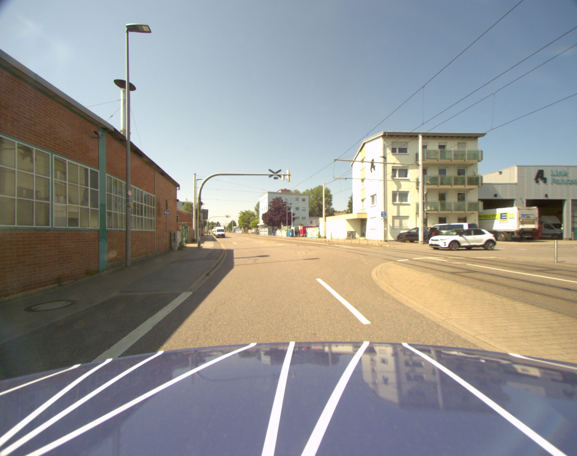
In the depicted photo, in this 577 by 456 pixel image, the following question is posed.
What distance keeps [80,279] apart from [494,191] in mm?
35250

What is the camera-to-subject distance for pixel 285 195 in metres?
75.6

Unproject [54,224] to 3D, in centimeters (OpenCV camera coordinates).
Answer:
(-662, -8, 634)

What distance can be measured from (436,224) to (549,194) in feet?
46.0

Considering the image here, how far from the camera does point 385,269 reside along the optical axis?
8.25 meters

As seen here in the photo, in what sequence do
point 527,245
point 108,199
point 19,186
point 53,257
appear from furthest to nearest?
point 527,245, point 108,199, point 53,257, point 19,186

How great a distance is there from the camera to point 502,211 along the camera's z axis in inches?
917

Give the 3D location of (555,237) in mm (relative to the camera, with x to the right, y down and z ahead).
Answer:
(34212, 1298, 27307)

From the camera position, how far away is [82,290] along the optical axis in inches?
248

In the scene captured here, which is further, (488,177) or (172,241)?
(488,177)

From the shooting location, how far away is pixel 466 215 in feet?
79.4

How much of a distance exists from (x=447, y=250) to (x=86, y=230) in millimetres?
18826

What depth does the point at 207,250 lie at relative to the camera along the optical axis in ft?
58.1

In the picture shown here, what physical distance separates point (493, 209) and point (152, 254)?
3694 cm

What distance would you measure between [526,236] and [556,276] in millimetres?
22139

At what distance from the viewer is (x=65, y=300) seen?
18.1 feet

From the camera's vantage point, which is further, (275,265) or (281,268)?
(275,265)

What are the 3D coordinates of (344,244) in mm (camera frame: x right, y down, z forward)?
(6173, 1809, 24068)

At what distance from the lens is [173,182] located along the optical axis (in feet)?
52.1

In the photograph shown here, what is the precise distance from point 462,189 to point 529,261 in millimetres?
17019

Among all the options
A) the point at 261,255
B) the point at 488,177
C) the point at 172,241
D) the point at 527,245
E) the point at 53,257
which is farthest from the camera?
the point at 488,177

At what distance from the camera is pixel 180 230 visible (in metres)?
18.6

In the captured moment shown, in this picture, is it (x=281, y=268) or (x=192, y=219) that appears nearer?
(x=281, y=268)
